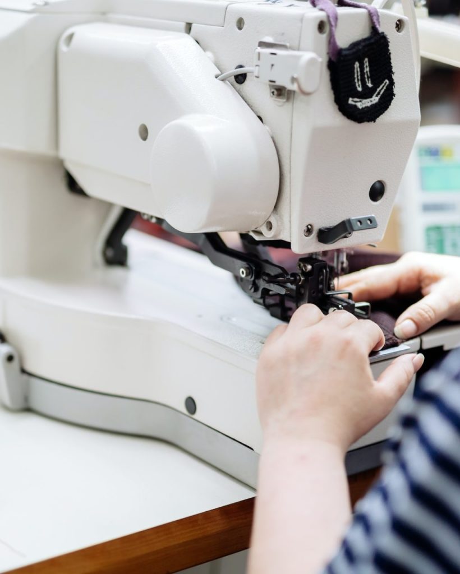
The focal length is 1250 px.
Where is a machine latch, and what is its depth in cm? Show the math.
Pixel: (287, 68)
Edges: (255, 57), (320, 78)
Size in pixels = √((320 - 255)² + (78 - 57)²) = 68 px
Real size ≈ 5.3 cm
Depth = focal length · real size / size in pixels = 1250 · 5.3 / 68 = 97.4 cm
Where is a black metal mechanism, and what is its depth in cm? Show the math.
Pixel: (274, 277)
Edges: (153, 220), (369, 314)
Size in pixels = √((369 - 153)² + (314 - 220)²) = 236 px
Real size ≈ 21.1 cm
Depth = focal length · real size / size in pixels = 1250 · 21.1 / 236 = 111.8 cm
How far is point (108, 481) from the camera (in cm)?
111.5
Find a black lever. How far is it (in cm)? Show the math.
Pixel: (345, 229)
Edges: (317, 238), (376, 218)
Size in pixels = √((376 - 317)² + (238 - 218)²) = 62 px
Real size ≈ 5.1 cm
Depth = focal length · real size / size in pixels = 1250 · 5.1 / 62 = 102.8 cm
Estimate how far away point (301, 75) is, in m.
0.959
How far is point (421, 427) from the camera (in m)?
0.740
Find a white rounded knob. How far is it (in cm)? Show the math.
Pixel: (215, 174)
Edges: (150, 161), (277, 186)
Size in pixels = √((277 - 150)² + (186 - 161)²) = 129 px
Real size ≈ 10.6 cm
Depth = focal length · real size / size in pixels = 1250 · 10.6 / 129 = 102.7 cm
